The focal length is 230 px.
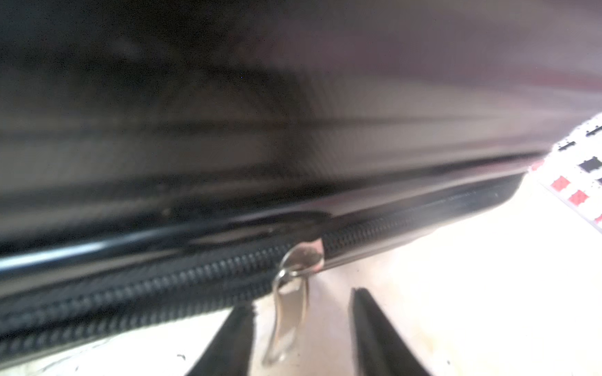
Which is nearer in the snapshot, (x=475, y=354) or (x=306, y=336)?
(x=306, y=336)

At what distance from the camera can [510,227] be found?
0.272 m

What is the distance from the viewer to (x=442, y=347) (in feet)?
0.587

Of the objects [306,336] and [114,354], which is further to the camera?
[306,336]

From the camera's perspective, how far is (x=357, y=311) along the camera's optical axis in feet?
0.308

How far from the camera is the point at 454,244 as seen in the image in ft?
0.762

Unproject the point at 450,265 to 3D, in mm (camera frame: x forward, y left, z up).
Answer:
(218, -139, -67)

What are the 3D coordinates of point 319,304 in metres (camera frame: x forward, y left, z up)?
(0.168, -0.013, -0.077)

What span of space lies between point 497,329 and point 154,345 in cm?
26.0

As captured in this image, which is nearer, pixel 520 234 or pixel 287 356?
pixel 287 356

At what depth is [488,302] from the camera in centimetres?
21.1

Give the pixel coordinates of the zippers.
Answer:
(183, 279)

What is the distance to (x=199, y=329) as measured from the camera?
0.465 feet

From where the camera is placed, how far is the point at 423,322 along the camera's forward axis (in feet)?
0.604

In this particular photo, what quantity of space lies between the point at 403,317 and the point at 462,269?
0.282ft

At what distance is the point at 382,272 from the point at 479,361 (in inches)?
3.61

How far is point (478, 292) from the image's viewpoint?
0.213 metres

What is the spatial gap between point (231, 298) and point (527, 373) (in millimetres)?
251
